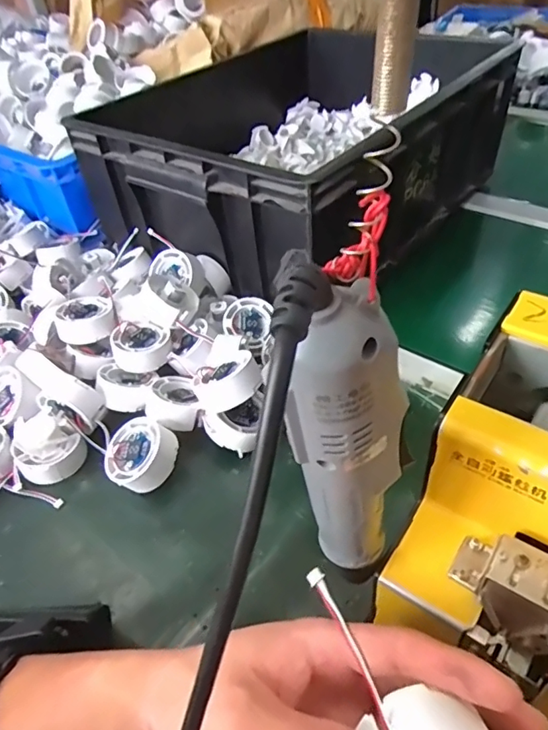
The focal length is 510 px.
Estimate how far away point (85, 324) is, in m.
0.480
